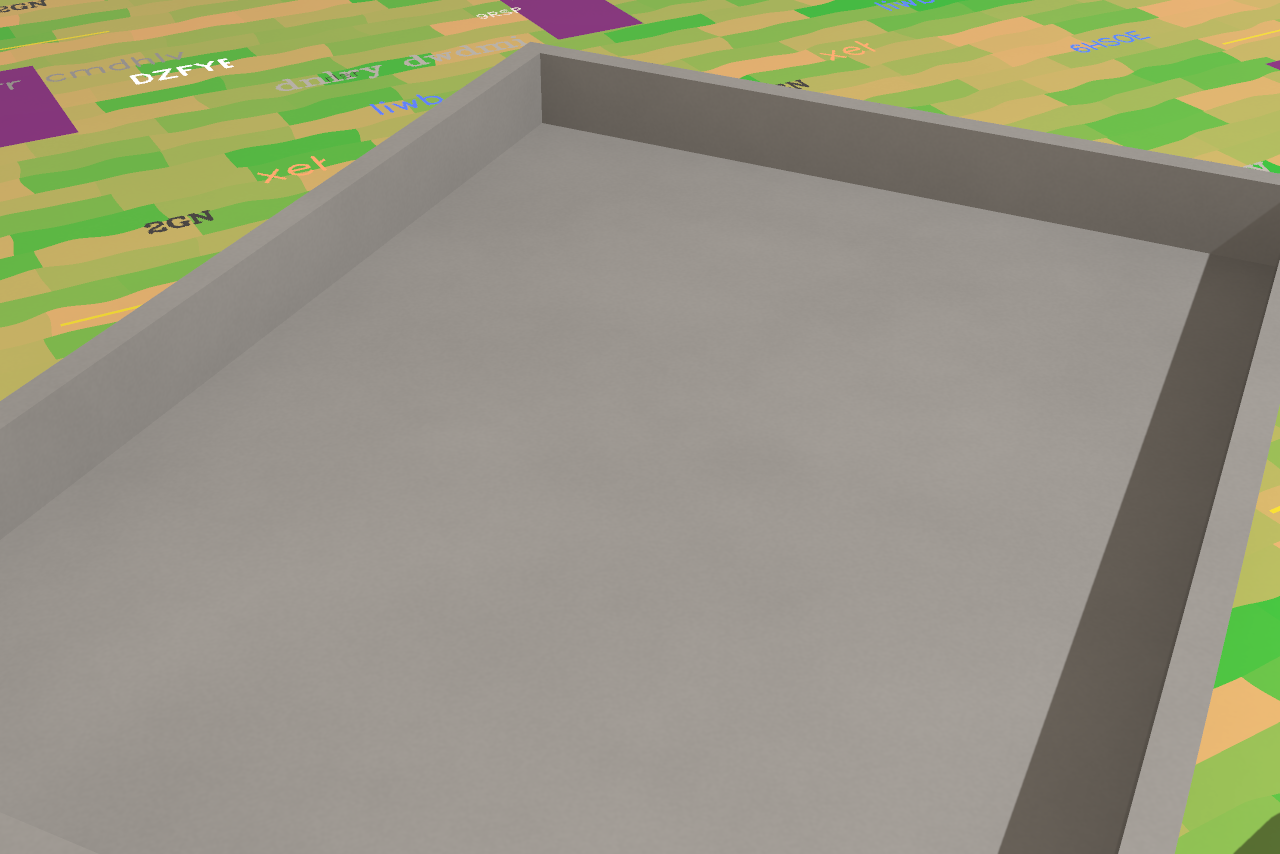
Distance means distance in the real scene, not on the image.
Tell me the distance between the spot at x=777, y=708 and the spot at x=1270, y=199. 17.3 cm
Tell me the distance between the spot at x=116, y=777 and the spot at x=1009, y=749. 11.9 cm
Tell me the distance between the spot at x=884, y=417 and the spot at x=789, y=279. 5.3 cm
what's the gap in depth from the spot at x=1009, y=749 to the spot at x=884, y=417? 6.7 cm
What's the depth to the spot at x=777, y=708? 22.1 cm
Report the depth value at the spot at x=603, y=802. 20.6 cm
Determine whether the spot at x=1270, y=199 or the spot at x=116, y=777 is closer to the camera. the spot at x=116, y=777
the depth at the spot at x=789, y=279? 32.4 cm
